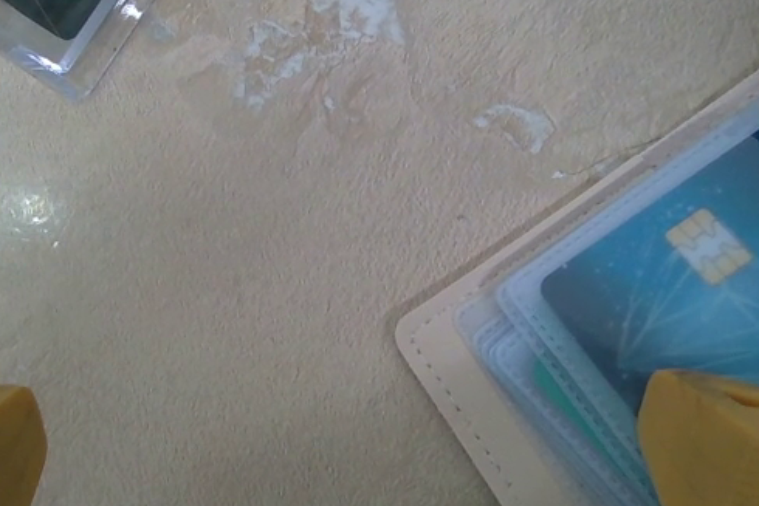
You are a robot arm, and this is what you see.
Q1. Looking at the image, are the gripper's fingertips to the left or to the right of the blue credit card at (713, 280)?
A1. left

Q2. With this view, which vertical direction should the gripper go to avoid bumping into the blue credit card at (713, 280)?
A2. down

